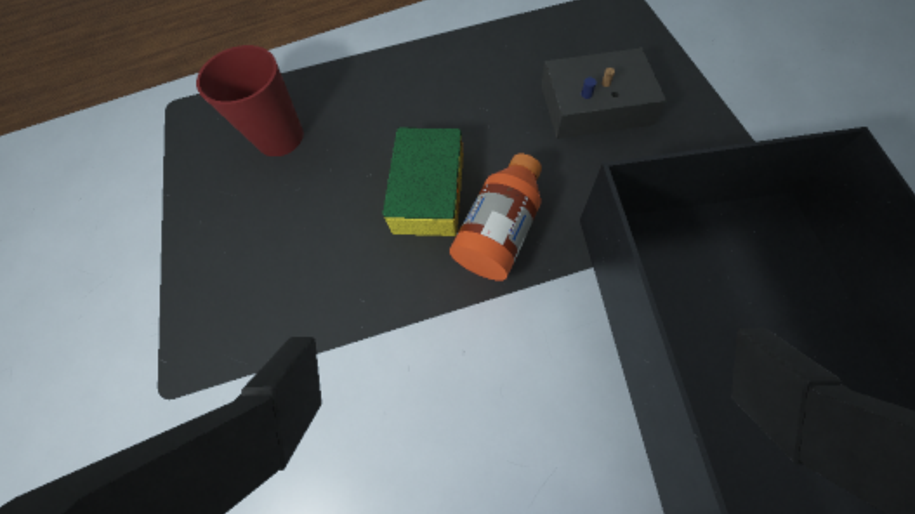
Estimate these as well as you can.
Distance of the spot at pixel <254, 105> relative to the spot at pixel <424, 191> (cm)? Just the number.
17.2
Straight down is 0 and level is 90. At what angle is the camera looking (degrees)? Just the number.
23
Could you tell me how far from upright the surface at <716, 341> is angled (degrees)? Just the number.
90
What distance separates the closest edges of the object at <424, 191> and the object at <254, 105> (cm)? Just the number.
11.1
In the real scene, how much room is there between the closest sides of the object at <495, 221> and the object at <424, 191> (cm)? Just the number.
0.8
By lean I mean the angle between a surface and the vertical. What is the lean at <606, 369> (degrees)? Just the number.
90
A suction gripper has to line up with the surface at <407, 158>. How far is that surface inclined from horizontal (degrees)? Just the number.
0
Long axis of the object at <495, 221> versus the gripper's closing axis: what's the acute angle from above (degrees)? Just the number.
64
